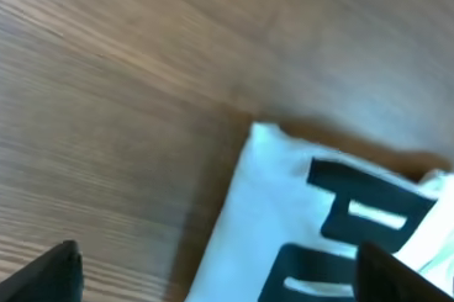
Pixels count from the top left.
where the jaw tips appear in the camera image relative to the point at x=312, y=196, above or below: below
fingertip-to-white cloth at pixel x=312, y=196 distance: 161mm
